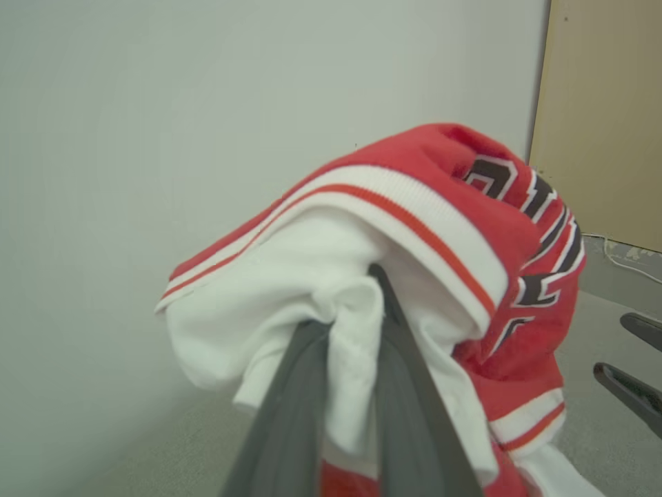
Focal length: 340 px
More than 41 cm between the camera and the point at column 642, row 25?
Yep.

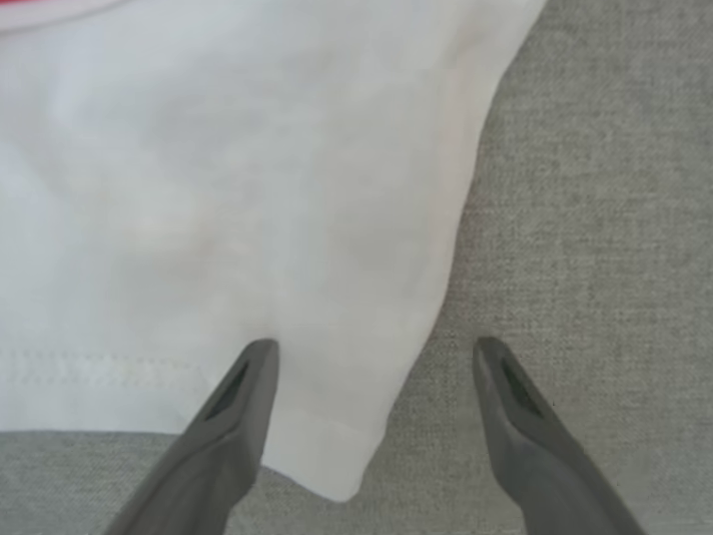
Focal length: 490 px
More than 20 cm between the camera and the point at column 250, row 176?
Nope.

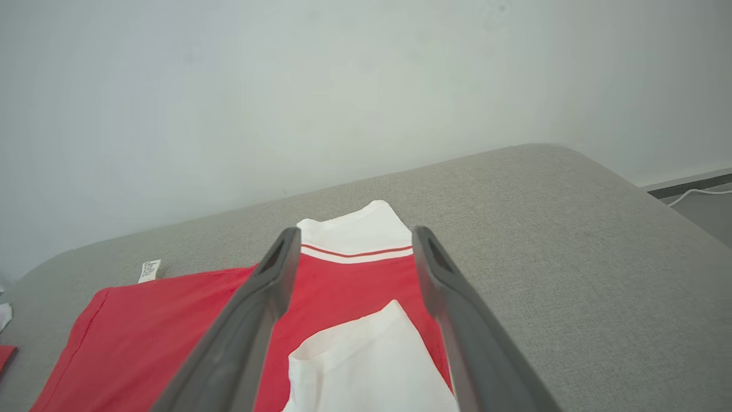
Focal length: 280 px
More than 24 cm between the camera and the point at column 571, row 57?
Yep.

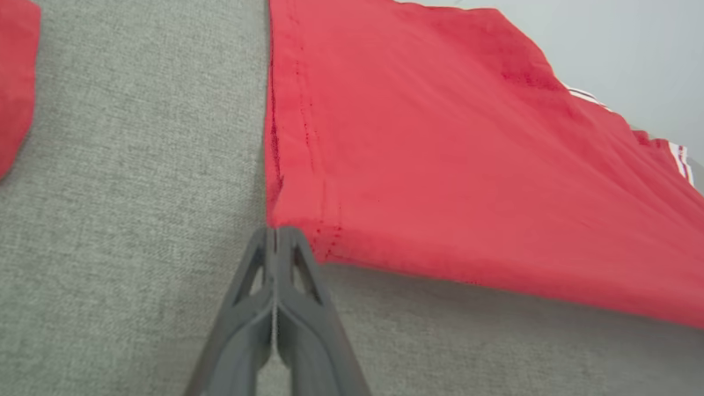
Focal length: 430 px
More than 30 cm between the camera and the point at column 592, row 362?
Nope.

